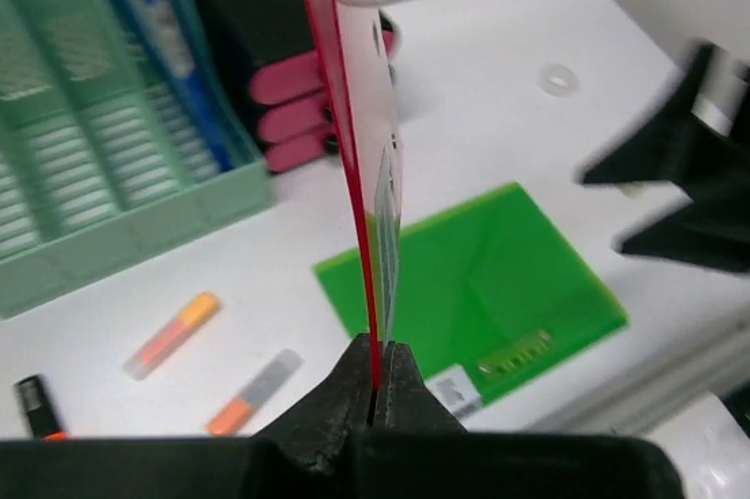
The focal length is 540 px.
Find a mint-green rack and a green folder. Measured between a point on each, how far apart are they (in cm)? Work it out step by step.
Mint-green rack: pixel (94, 174), depth ≈ 67.5 cm
Green folder: pixel (500, 301), depth ≈ 65.5 cm
Difference in the image plane ≈ 53.6 cm
Depth difference = 67.5 − 65.5 = 2.0 cm
Total distance = √(difference in the image plane² + depth difference²) = √(53.6² + 2.0²) = 53.6 cm
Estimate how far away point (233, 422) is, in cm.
54.3
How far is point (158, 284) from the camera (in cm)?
61.8
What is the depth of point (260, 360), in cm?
59.2
